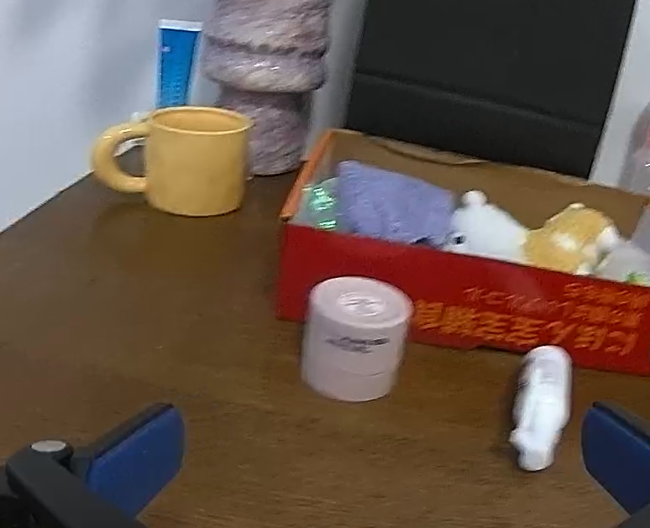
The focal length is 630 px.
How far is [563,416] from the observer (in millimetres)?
321

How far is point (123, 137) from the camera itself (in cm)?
52.8

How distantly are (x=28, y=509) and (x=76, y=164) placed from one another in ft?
2.687

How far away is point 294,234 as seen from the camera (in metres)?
0.384

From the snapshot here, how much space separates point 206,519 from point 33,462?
18.7 centimetres

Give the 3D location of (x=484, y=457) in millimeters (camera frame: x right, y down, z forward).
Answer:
(84, 104, 317)

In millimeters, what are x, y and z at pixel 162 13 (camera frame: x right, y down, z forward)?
(-207, -309, 718)

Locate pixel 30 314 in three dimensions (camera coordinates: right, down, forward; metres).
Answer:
(-0.193, 0.033, 0.378)

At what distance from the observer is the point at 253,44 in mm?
589

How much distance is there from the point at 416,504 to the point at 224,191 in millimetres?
348

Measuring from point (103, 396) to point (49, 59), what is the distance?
61.9cm

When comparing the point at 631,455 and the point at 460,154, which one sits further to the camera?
the point at 460,154

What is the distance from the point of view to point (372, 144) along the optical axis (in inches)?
23.07

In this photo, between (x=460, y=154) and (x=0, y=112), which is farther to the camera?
(x=0, y=112)

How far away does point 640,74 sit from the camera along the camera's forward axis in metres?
0.646

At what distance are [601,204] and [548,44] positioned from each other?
0.168 metres

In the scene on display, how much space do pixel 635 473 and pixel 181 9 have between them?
0.741 metres

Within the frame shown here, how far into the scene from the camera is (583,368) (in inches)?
15.90

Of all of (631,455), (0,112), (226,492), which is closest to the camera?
(631,455)

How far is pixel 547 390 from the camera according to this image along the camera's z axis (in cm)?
32.8

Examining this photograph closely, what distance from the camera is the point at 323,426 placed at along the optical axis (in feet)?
1.073

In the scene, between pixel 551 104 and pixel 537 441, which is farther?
pixel 551 104

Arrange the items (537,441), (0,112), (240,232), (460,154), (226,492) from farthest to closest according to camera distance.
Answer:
(0,112), (460,154), (240,232), (537,441), (226,492)
